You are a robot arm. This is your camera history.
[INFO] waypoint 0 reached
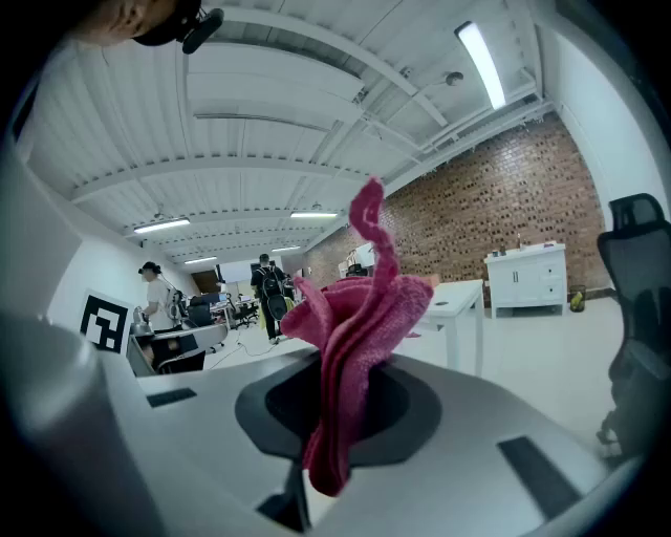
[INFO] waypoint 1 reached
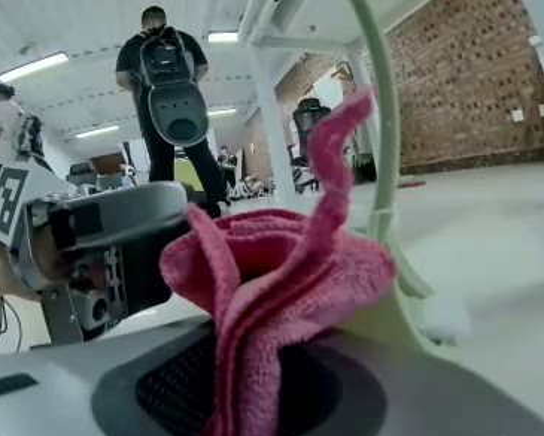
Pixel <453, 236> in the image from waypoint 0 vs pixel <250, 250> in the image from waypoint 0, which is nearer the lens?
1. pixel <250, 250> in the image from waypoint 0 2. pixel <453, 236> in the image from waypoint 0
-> 2. pixel <453, 236> in the image from waypoint 0
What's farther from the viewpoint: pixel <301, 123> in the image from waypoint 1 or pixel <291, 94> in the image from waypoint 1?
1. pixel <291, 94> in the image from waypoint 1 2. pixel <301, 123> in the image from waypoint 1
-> 1. pixel <291, 94> in the image from waypoint 1
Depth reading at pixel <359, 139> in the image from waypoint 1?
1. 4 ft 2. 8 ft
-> 2. 8 ft
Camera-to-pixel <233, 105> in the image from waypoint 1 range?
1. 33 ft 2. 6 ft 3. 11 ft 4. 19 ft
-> 4. 19 ft
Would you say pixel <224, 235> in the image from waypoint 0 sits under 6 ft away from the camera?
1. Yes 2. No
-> 2. No
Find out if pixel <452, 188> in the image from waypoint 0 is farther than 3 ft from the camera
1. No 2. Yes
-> 2. Yes
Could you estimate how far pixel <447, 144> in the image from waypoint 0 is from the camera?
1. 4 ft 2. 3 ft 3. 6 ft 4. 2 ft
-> 3. 6 ft
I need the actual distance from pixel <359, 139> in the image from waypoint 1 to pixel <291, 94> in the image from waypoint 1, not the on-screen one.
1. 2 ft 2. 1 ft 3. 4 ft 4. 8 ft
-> 4. 8 ft
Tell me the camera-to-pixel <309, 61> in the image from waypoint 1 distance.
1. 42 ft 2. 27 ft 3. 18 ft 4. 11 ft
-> 4. 11 ft
